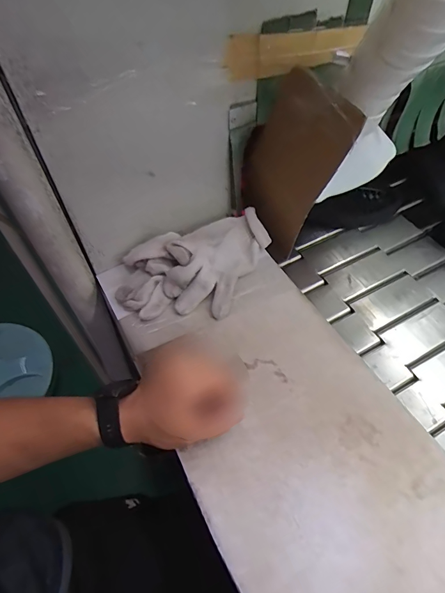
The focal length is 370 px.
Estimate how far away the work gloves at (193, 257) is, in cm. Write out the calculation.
Opposite edges: (116, 291), (270, 243)
Physical size ≈ 22.7 cm
Apparent size = √((270 - 116)² + (291 - 243)²) = 161 px
Depth = focal length × physical size / apparent size = 370 × 22.7 / 161 = 52.2 cm
